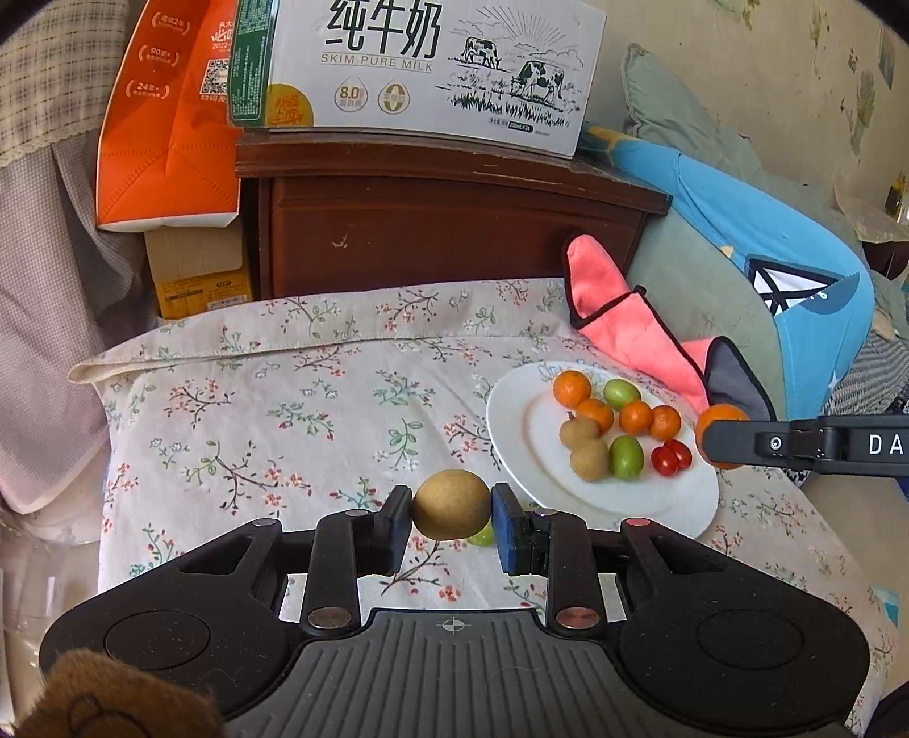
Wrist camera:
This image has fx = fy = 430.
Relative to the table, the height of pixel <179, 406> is 0.0cm.
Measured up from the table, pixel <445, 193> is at 12.8cm.
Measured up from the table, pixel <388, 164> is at 15.5cm.
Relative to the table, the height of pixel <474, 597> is 0.0cm.
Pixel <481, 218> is 10.5cm above the table.
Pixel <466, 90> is 23.2cm above the table.
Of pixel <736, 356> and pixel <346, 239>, pixel <736, 356> is lower.
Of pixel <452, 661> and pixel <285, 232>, pixel <285, 232> is lower.
